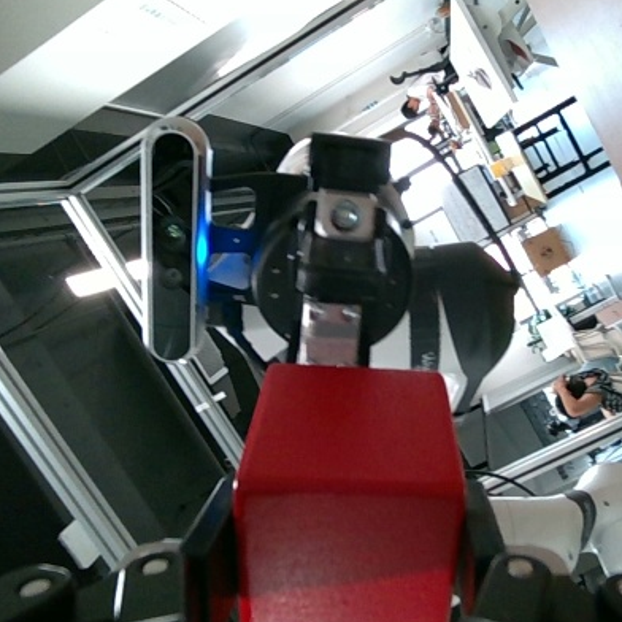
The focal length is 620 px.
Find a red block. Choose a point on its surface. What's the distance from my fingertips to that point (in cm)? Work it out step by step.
Where the fingertips would meet: pixel (357, 513), depth ≈ 16.4 cm
Red block: pixel (349, 484), depth ≈ 13.6 cm
Ahead = object depth − fingertip depth = 13.6 − 16.4 = -2.8 cm
Right of the fingertips ≈ 0.0 cm
Down from the fingertips ≈ -1.6 cm
Total distance = √(ahead² + right² + down²) = √((-2.8)² + 0.0² + (-1.6)²) = 3.2 cm
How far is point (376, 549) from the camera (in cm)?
13.9
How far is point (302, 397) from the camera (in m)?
0.16
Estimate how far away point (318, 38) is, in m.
1.37
